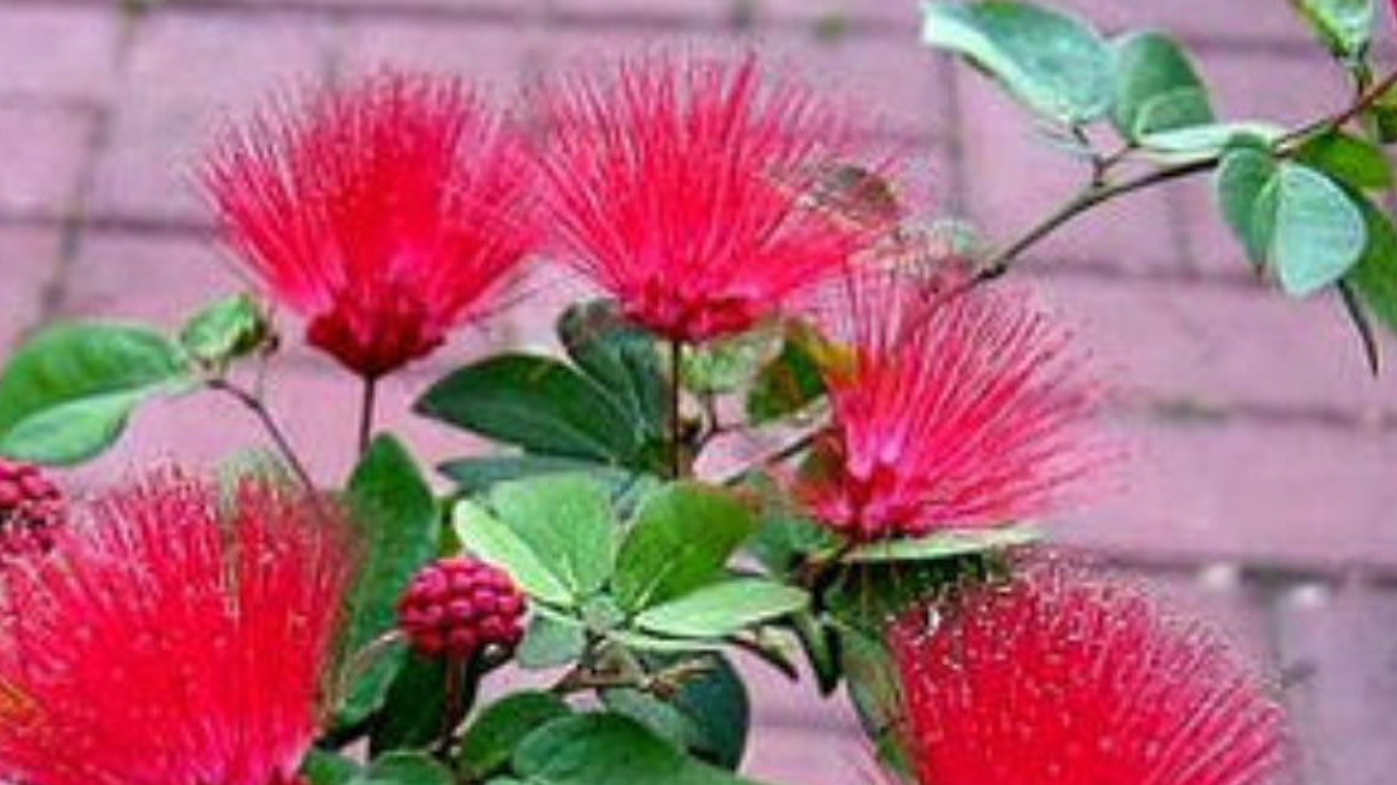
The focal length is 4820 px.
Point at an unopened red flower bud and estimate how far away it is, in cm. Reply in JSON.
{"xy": [461, 610], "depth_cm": 65.2}
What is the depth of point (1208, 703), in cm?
66.4
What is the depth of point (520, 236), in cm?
73.0
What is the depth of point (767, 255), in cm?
71.8
